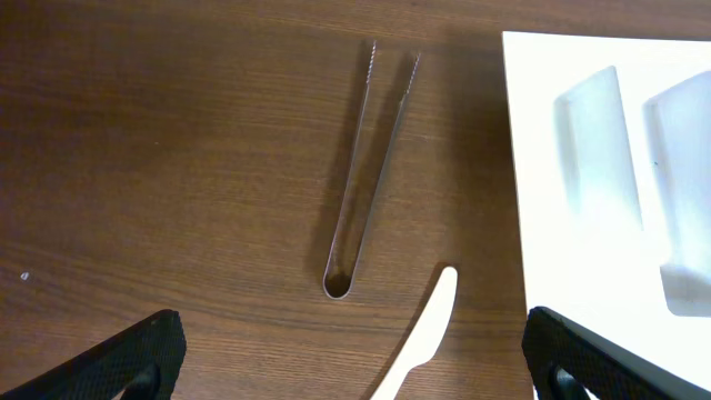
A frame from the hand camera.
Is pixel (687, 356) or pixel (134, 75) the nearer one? Pixel (687, 356) is closer.
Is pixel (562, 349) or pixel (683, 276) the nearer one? Pixel (562, 349) is closer.
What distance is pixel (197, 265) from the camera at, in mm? Estimated at 283 millimeters.
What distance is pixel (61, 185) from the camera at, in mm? It's roughly 296 millimeters from the lens.
